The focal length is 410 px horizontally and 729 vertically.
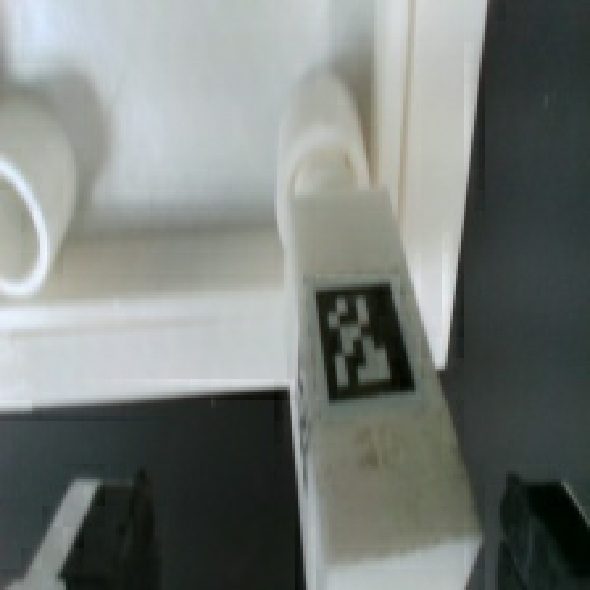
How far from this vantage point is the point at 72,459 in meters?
0.230

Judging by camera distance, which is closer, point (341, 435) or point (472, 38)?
point (341, 435)

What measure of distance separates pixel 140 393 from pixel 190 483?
0.233 feet

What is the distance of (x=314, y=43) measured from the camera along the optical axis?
155 mm

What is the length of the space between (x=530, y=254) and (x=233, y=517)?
0.175 metres

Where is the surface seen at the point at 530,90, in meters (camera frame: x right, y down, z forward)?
(0.090, -0.044, 0.162)

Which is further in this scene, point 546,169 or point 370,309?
point 546,169

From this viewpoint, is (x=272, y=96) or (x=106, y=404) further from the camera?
(x=106, y=404)

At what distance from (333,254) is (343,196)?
15mm

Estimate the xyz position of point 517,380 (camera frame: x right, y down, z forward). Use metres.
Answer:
(0.109, 0.025, 0.210)

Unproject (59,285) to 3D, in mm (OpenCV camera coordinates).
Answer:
(-95, -1, 166)

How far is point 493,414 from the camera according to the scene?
217 mm

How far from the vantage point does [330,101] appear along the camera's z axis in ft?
0.478

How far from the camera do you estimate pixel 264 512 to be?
244mm

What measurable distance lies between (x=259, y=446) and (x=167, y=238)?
0.085 m

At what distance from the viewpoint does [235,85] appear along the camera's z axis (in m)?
0.160

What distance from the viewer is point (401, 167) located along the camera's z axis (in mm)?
142

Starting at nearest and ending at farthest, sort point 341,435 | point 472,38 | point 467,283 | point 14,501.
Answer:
point 341,435 → point 472,38 → point 467,283 → point 14,501

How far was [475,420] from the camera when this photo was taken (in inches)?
8.60

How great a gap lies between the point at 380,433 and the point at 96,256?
135 millimetres

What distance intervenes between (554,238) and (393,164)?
91 mm

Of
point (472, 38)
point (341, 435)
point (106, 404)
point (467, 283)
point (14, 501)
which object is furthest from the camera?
point (14, 501)

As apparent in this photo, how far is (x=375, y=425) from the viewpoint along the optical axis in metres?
0.090
